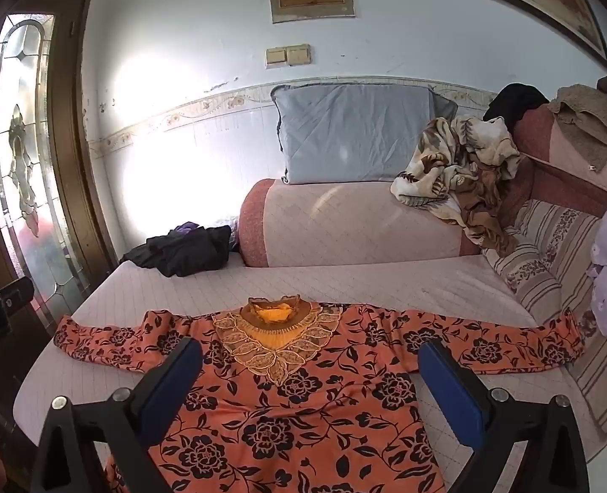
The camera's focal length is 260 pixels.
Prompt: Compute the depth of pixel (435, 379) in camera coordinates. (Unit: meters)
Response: Around 0.088 m.

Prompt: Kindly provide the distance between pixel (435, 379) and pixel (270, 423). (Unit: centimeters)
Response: It's about 30.6 cm.

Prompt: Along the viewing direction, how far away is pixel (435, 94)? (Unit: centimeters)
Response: I'd say 75.5 cm.

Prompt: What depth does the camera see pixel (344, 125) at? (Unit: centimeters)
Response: Maybe 80.0 cm.

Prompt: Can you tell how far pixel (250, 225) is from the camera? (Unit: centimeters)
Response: It's roughly 80.5 cm from the lens.

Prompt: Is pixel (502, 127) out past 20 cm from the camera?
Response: yes

